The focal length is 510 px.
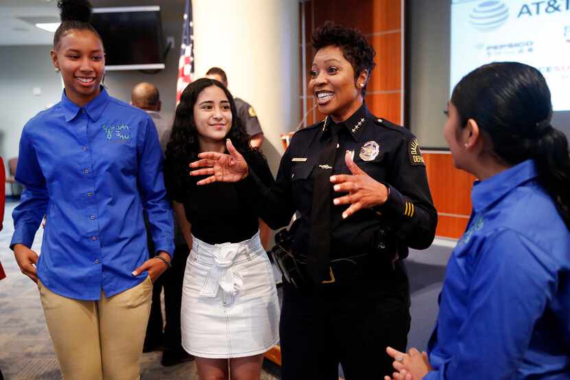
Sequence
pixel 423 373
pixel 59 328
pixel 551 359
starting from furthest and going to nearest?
1. pixel 59 328
2. pixel 423 373
3. pixel 551 359

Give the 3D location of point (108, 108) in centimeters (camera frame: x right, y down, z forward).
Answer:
(-60, -28, 171)

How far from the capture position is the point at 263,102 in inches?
139

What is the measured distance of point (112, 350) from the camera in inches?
65.1

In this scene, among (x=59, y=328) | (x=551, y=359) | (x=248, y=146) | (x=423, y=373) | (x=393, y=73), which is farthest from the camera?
(x=393, y=73)

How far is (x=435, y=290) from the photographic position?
339 cm

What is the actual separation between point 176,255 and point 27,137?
122 centimetres

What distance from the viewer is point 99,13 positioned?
557 cm

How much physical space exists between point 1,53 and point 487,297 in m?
11.5

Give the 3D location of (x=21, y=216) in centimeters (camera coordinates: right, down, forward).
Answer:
(-92, 9, 176)

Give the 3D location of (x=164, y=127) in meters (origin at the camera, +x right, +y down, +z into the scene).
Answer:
(-0.71, -0.37, 2.97)

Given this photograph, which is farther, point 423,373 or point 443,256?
point 443,256

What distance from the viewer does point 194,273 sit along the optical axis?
1.87 m

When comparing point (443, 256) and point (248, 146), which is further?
point (443, 256)

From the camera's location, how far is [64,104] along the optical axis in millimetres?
1680

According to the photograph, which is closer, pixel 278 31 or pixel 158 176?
pixel 158 176

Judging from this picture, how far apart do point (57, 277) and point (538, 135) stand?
143cm

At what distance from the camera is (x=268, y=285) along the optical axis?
75.2 inches

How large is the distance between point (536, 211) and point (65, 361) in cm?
146

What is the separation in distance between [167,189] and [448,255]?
317cm

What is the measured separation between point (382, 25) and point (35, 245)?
458 cm

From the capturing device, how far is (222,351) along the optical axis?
6.00 feet

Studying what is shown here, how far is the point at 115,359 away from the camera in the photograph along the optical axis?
1.66m
